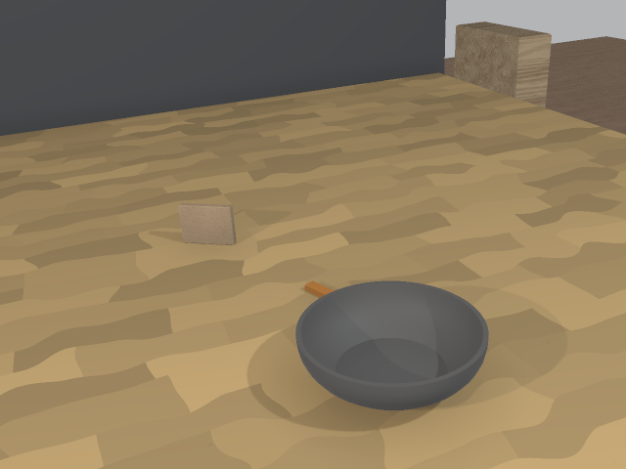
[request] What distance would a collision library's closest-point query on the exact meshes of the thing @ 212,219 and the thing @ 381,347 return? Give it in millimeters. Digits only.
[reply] 186
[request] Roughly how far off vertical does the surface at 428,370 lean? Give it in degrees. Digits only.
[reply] 90
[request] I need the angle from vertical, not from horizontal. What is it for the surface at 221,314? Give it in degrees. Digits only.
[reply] 90
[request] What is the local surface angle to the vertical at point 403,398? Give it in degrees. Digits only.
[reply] 12
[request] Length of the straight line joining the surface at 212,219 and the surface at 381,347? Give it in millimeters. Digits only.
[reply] 237
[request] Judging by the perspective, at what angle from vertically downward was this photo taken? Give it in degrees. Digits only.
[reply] 65
